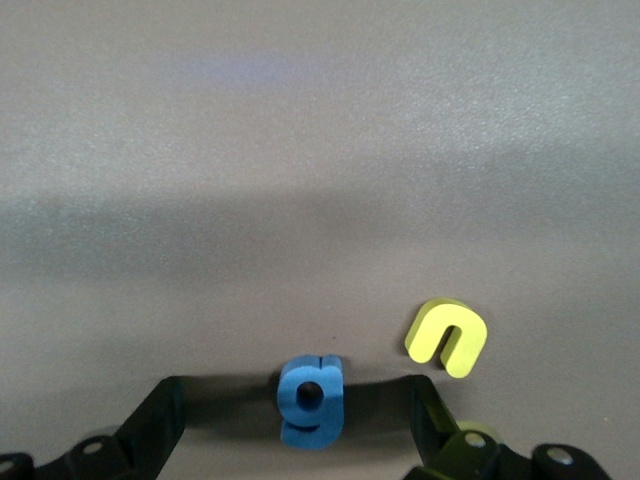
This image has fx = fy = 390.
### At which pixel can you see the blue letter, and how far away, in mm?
column 310, row 401, 140 millimeters

